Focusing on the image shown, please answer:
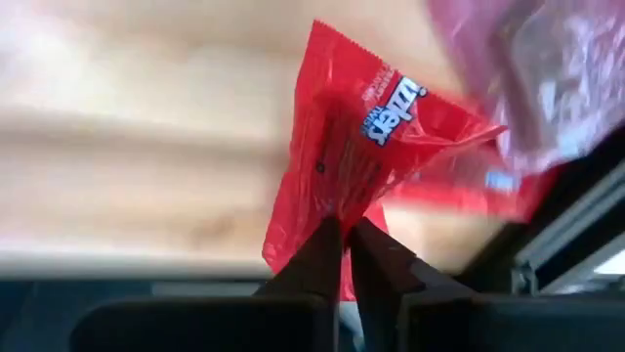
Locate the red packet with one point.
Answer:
(361, 147)

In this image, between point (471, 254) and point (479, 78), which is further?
point (471, 254)

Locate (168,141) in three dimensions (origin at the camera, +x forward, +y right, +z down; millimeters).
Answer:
(117, -56, -13)

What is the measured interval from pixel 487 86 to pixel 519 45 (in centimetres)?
1.7

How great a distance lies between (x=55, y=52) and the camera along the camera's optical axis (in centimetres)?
9.1

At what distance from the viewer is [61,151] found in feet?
0.372

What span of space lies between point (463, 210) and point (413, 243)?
0.125 ft

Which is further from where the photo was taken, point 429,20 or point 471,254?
point 471,254

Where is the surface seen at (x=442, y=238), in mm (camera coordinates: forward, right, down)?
(187, 73, 37)

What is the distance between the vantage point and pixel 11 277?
0.525ft

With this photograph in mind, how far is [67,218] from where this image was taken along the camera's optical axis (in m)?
0.136

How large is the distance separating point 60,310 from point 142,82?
0.561ft

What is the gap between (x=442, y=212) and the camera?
0.170 m

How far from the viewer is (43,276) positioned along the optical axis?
16.3cm

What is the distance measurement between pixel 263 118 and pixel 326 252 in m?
0.059

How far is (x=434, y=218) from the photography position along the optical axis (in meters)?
0.173

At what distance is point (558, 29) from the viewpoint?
0.331 feet
